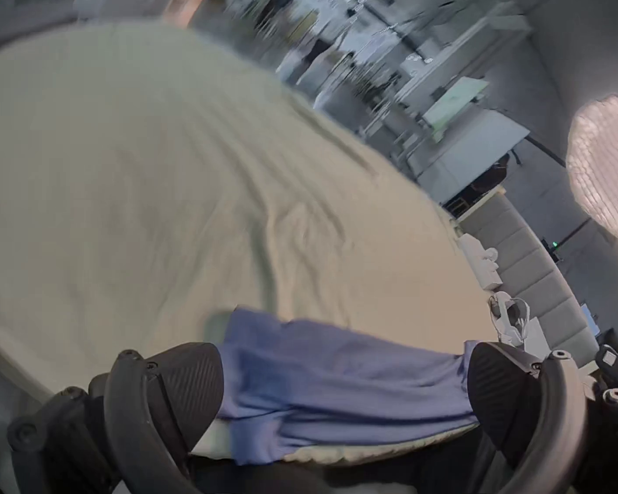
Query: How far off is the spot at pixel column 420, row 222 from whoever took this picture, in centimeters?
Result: about 84.3 centimeters
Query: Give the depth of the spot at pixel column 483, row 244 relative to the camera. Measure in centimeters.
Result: about 117.3 centimeters
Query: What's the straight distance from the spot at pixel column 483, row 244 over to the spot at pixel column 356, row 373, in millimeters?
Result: about 1307 millimeters
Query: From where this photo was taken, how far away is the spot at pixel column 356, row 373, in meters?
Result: about 0.268 meters
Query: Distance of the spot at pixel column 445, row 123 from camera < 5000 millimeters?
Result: yes
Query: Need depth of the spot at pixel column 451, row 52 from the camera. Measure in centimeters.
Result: about 395.7 centimeters
